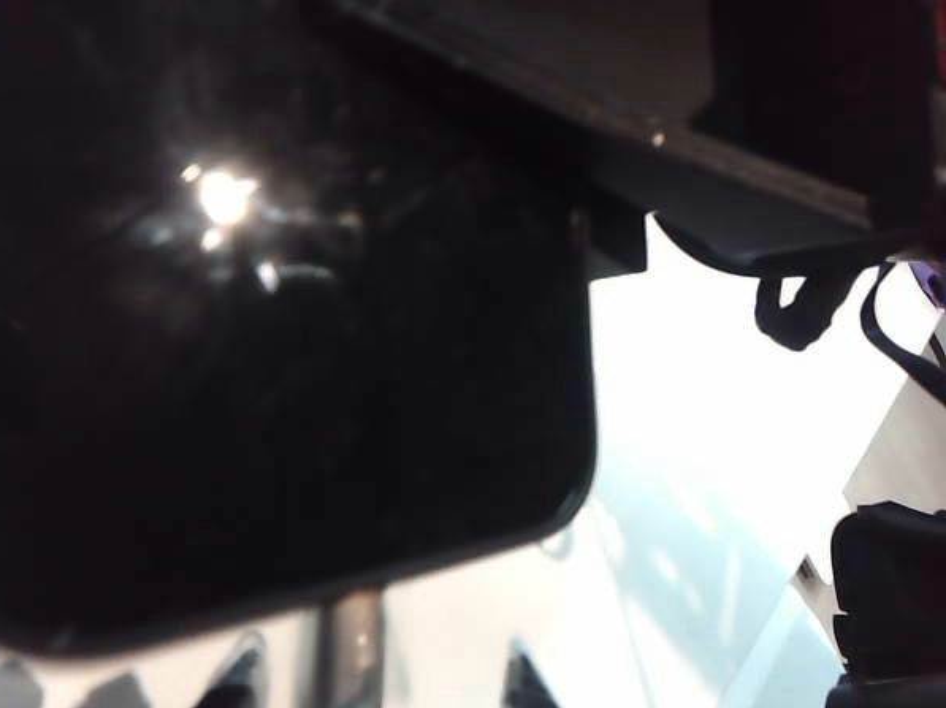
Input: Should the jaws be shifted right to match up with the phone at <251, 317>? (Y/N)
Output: N
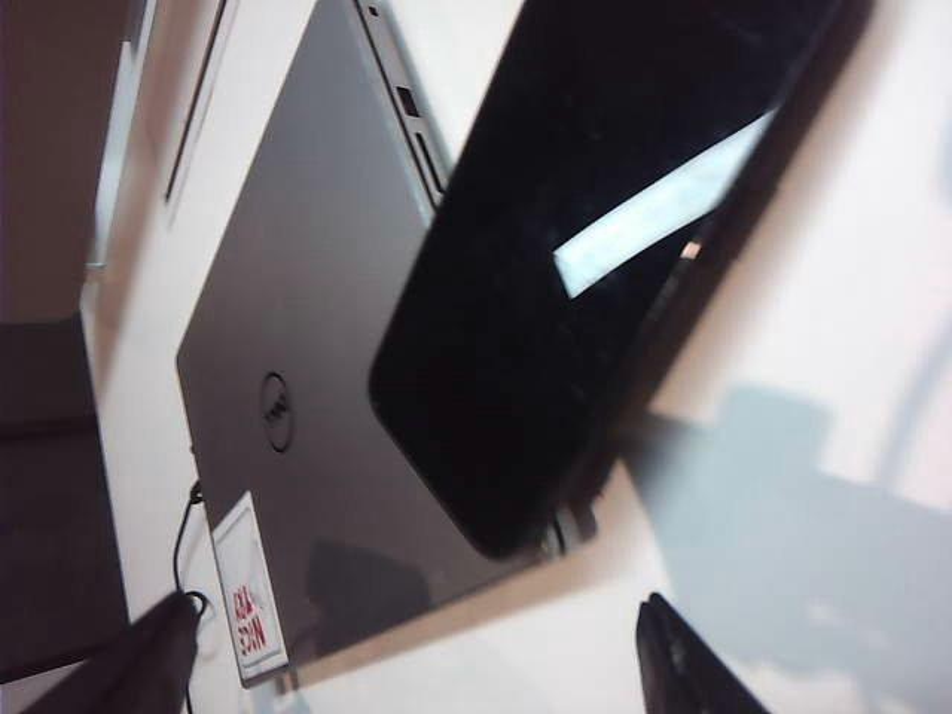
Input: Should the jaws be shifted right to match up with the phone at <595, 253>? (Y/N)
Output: Y
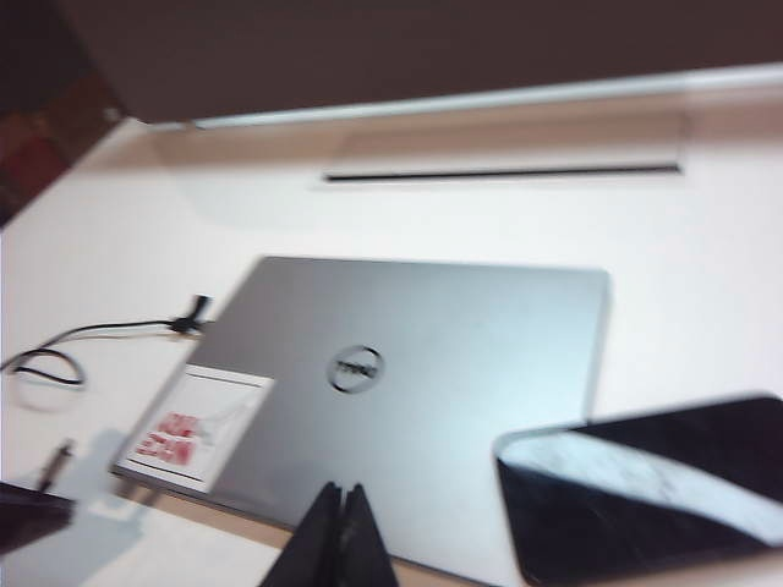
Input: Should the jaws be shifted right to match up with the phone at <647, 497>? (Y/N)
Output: Y
